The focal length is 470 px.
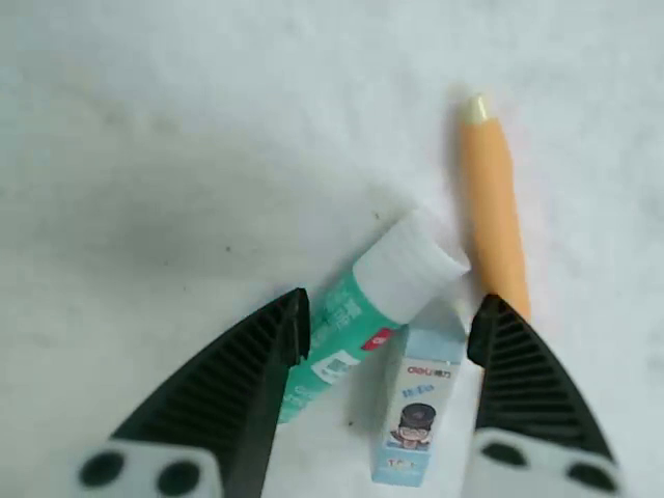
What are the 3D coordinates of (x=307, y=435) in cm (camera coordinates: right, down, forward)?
(-1.2, 6.3, 15.9)

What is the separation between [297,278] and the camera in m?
0.134

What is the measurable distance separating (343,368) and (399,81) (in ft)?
0.266

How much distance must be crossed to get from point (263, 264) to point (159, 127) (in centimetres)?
4.4

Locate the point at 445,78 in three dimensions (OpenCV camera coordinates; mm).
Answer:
(24, -40, 111)

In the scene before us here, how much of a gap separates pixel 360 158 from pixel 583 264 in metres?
0.068

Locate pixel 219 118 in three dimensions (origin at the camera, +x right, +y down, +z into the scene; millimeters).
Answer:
(-31, -32, 115)

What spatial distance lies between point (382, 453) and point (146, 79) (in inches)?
4.97

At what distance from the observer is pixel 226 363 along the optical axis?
0.336ft

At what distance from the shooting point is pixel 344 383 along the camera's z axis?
0.500 feet

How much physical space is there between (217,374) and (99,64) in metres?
0.077

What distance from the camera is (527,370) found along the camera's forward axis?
0.098 metres

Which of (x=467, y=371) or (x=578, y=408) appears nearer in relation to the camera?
(x=578, y=408)

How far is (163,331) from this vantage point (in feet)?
0.465

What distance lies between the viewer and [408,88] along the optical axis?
112 millimetres

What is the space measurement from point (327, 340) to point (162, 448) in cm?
6.2

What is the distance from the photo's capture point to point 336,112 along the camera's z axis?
0.375 ft

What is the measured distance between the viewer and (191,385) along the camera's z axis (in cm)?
9.6

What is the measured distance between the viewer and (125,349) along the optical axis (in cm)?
14.5

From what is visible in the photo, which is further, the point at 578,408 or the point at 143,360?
the point at 143,360
